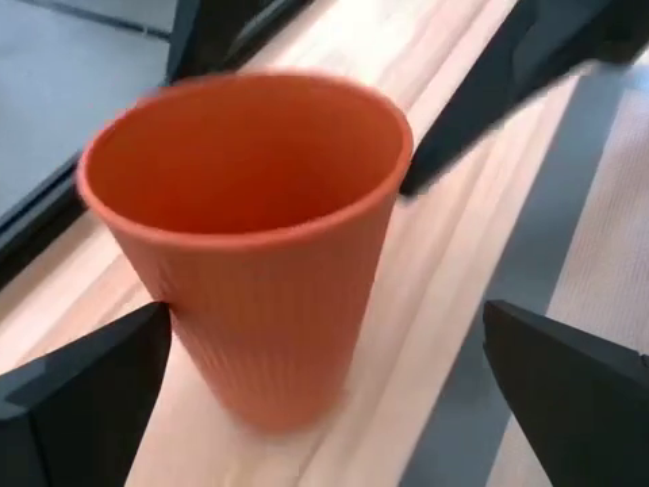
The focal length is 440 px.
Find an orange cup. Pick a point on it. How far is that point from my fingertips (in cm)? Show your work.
Where the fingertips would meet: pixel (332, 324), depth ≈ 11.0 cm
Orange cup: pixel (241, 175), depth ≈ 15.4 cm
Ahead = object depth - fingertip depth = 15.4 - 11.0 = 4.4 cm
Right of the fingertips ≈ -2.8 cm
Down from the fingertips ≈ -4.4 cm
Distance = sqrt(ahead^2 + right^2 + down^2) = sqrt(4.4^2 + (-2.8)^2 + (-4.4)^2) = 6.8 cm
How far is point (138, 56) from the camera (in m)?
1.946
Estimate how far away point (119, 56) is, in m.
1.963
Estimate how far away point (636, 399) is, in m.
0.065
